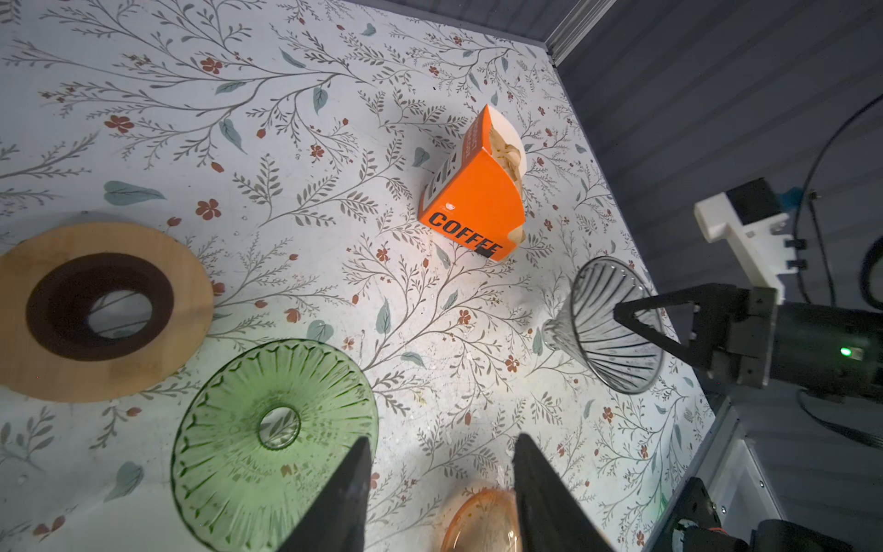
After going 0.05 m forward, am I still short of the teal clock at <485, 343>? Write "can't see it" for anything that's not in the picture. can't see it
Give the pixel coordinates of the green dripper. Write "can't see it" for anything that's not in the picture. <272, 426>
